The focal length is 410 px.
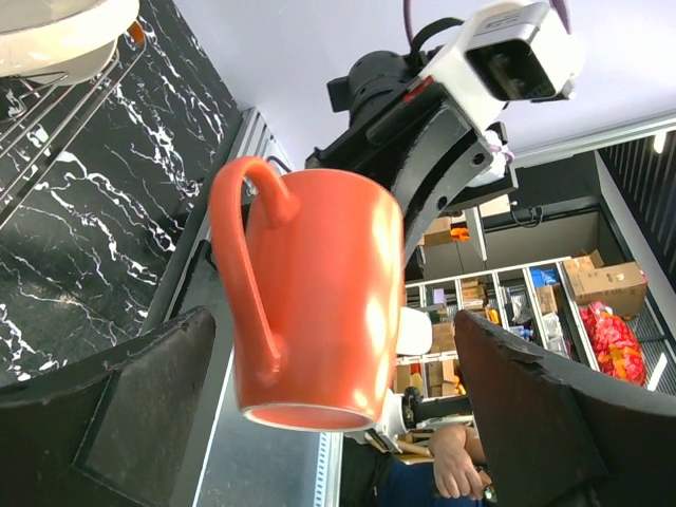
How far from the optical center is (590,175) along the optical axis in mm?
954

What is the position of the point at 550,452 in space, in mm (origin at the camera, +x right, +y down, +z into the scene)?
(43, 39, 82)

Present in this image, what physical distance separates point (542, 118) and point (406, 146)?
2.524 ft

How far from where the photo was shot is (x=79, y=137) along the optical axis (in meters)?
0.45

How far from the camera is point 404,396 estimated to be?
1.12 meters

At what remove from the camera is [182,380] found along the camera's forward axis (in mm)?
116

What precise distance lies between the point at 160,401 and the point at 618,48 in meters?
0.94

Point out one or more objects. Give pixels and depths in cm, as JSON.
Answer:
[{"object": "orange mug", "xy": [317, 306], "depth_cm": 15.9}]

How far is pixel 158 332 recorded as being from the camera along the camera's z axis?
0.11 meters

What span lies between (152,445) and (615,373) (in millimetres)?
3990

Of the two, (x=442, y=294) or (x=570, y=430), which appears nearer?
(x=570, y=430)

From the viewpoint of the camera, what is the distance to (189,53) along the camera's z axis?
68.2cm

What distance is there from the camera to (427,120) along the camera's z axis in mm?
227

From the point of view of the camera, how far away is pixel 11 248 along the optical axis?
0.36 meters

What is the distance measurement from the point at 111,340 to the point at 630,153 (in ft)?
15.29

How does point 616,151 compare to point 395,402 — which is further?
point 616,151

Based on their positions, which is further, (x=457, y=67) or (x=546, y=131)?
(x=546, y=131)

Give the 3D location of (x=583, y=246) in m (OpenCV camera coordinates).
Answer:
(2.360, -0.104, 3.949)
